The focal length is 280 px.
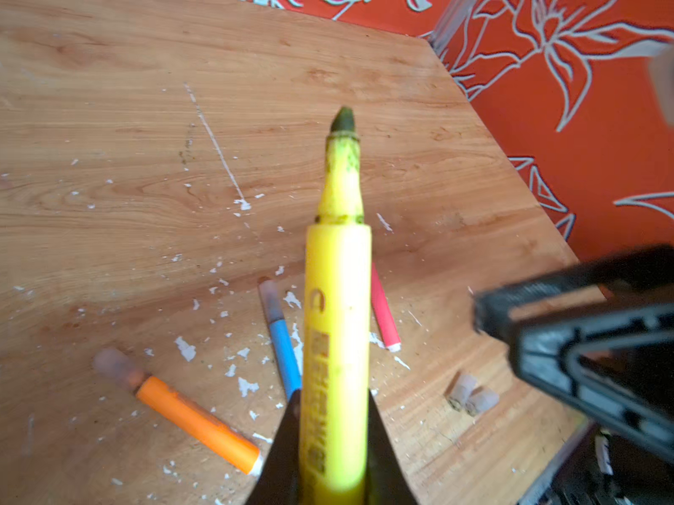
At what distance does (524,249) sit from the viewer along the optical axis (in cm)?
46.6

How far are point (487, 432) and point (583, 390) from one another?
0.883ft

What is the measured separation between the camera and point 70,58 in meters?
0.279

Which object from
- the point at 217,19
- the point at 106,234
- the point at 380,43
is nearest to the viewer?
the point at 106,234

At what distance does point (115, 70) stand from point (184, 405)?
0.334 metres

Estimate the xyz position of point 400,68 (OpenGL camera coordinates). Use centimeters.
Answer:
(12.6, 34.3, -56.0)

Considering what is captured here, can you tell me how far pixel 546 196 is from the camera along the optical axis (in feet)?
2.019

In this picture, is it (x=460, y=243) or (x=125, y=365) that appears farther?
(x=460, y=243)

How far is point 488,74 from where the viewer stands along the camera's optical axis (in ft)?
2.148

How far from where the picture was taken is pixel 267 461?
0.063 metres

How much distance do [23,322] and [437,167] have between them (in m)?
0.502

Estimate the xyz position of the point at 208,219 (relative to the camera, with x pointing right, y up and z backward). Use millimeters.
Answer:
(-126, 31, -271)

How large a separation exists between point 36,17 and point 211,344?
0.381m

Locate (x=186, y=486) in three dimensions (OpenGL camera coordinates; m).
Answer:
(-0.102, -0.147, -0.191)

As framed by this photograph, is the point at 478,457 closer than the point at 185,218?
No

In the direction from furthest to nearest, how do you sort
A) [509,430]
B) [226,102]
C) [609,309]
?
[226,102]
[509,430]
[609,309]

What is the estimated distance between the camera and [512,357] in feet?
0.295

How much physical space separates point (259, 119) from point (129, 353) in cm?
27.7

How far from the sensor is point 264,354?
24.4 centimetres

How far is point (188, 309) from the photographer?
23.3cm

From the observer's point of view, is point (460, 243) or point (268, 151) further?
point (460, 243)

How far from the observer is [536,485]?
301 millimetres

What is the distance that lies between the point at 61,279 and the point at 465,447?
37.5 centimetres
